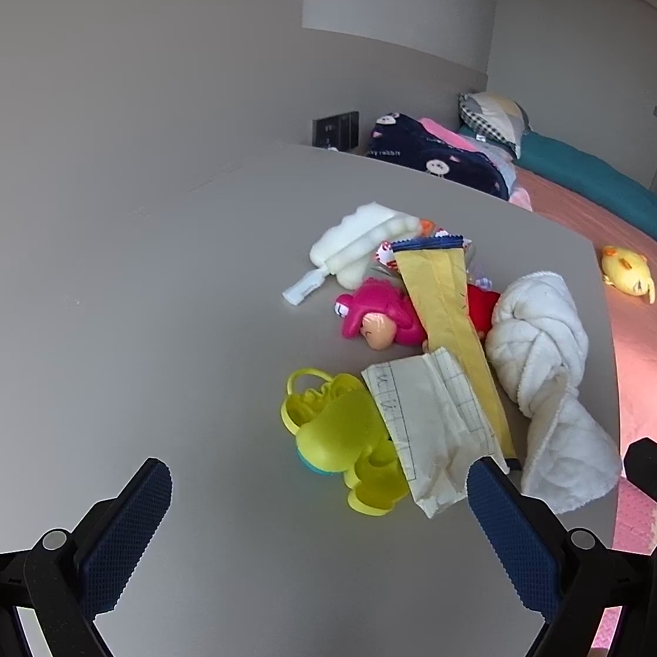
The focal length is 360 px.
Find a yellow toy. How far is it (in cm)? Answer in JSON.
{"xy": [337, 430], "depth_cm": 15.2}
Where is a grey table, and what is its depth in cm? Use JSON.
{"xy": [144, 260], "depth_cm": 28.6}
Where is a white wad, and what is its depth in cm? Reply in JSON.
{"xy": [355, 242], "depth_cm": 23.2}
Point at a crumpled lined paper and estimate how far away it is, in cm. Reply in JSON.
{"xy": [431, 424], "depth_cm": 15.4}
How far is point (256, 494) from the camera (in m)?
0.165
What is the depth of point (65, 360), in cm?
21.0
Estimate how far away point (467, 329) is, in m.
0.185
